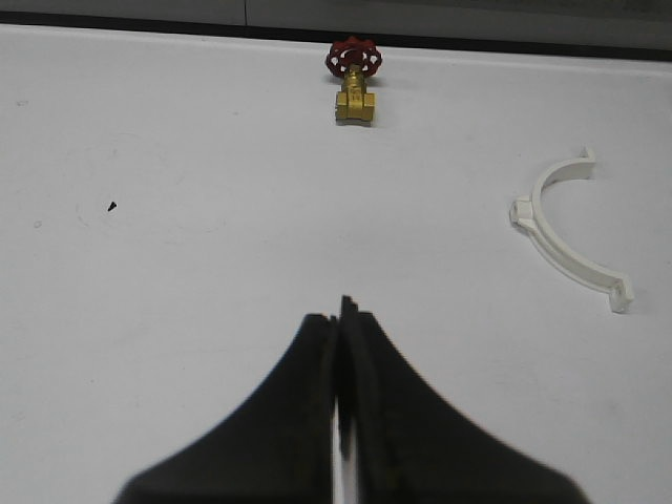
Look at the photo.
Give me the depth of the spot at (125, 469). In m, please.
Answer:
~0.29 metres
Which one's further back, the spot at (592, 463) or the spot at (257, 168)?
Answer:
The spot at (257, 168)
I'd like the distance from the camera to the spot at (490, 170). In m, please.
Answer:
~0.44 metres
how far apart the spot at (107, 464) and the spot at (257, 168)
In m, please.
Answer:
~0.24 metres
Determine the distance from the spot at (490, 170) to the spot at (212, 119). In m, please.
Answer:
~0.25 metres
